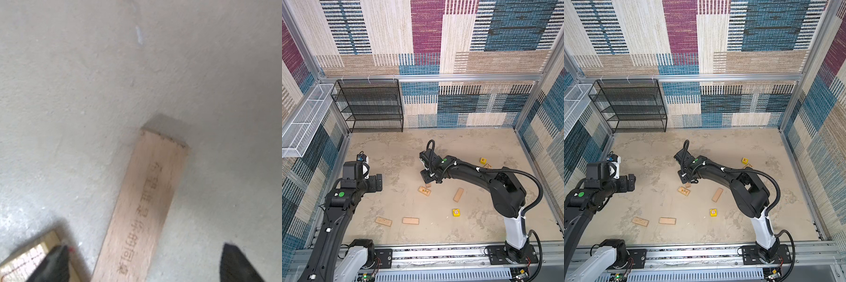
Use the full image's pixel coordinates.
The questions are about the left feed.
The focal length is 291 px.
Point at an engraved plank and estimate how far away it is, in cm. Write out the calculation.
Pixel: (141, 218)
Endpoints: (114, 207), (164, 224)
Size in the image = sqrt((164 - 114)**2 + (224 - 207)**2) = 53 px
Real size ~ 2.5 cm
Distance from the camera = focal length * real size / size in the image = 291 * 2.5 / 53 = 13.7 cm
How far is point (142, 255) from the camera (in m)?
0.138
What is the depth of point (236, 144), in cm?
14.9
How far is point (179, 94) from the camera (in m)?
0.150
